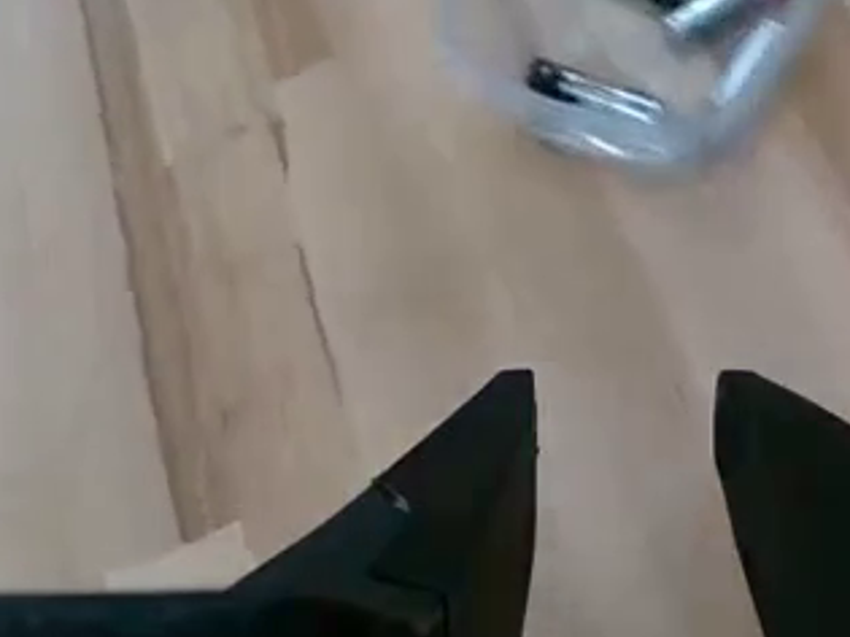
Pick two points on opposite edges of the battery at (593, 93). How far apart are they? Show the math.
Actual span ~ 4.4 cm
Edge pixels: (527, 71), (660, 116)
Span in the image = sqrt((660 - 527)**2 + (116 - 71)**2) = 140 px
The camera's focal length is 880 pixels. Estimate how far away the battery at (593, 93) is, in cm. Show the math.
Distance = focal length * actual span / span in the image = 880 * 4.4 / 140 = 27.7 cm
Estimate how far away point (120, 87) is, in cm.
30.7
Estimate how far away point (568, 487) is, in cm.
22.9
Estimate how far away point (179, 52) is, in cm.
30.7
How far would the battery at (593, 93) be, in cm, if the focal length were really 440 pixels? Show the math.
Distance = focal length * actual span / span in the image = 440 * 4.4 / 140 = 13.8 cm
